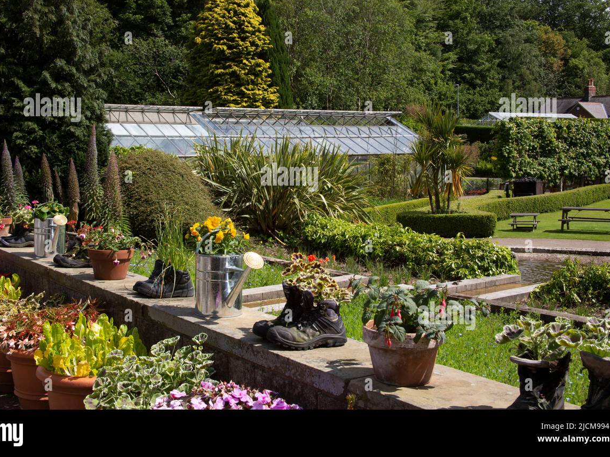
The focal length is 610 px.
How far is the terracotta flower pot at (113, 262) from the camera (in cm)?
485.5
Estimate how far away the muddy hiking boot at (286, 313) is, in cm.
327.1
